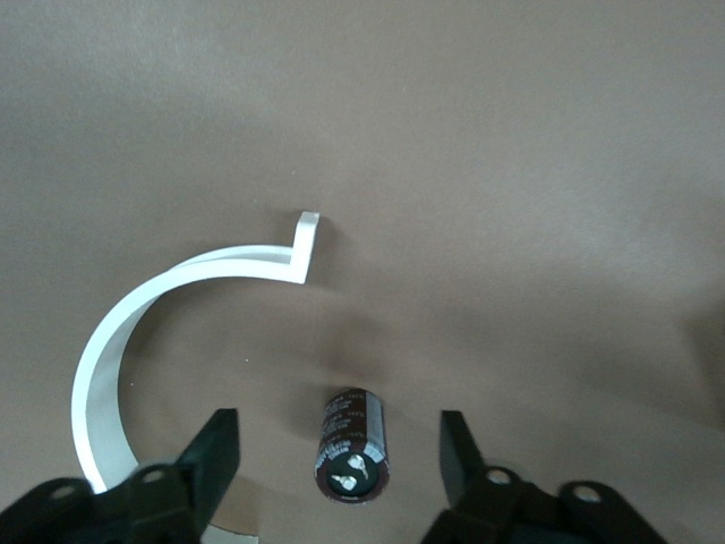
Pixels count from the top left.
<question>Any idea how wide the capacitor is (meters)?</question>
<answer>0.026 metres</answer>
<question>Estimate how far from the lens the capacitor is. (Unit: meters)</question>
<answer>0.167 metres</answer>
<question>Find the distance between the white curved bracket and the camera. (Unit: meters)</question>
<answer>0.185 metres</answer>
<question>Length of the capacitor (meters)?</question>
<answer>0.051 metres</answer>
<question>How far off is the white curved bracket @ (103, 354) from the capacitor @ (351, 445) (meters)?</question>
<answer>0.112 metres</answer>
